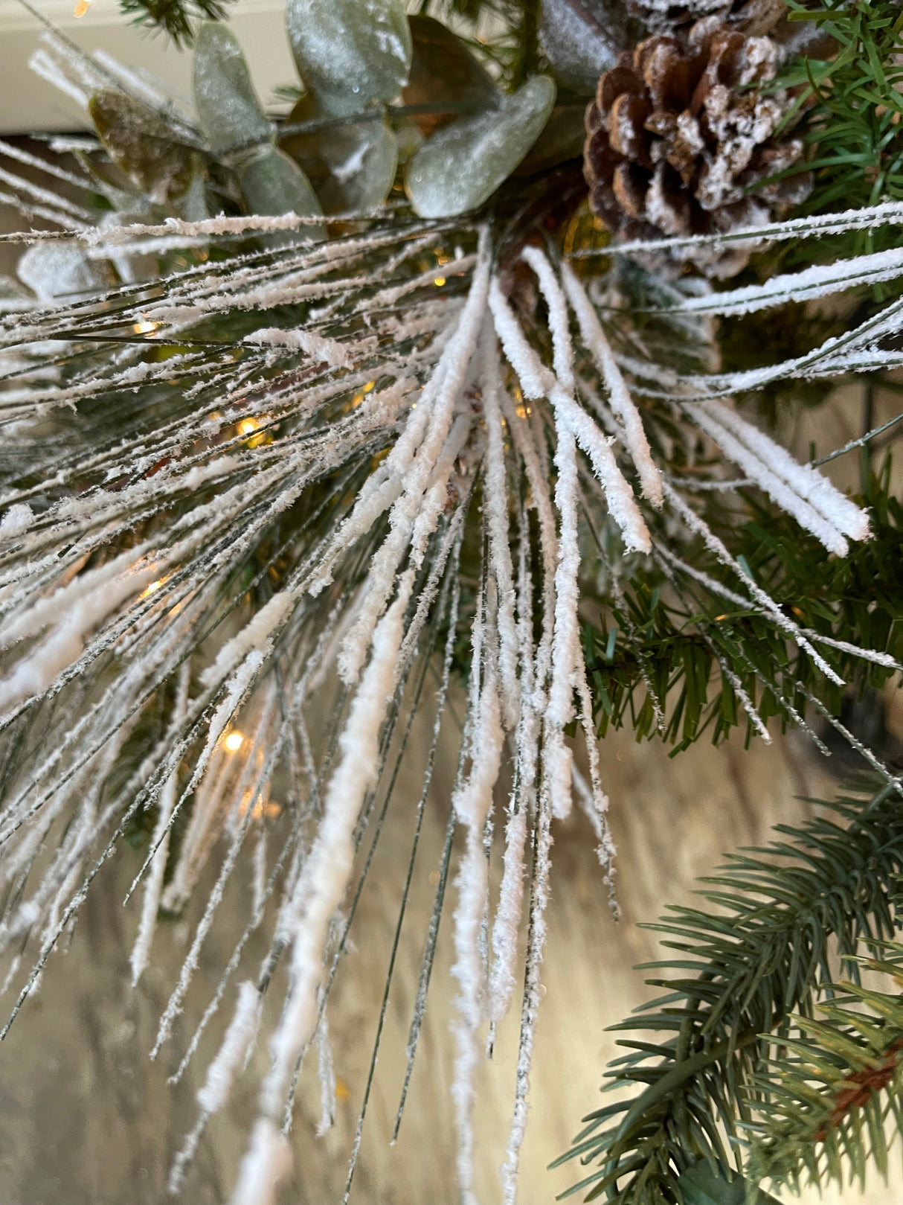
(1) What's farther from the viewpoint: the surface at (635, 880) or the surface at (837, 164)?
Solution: the surface at (635, 880)
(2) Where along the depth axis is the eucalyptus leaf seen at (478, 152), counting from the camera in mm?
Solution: 242 mm
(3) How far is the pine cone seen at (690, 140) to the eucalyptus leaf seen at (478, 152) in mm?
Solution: 53 mm
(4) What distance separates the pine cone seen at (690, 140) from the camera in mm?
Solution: 228 mm
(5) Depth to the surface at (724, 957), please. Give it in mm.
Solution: 240 mm
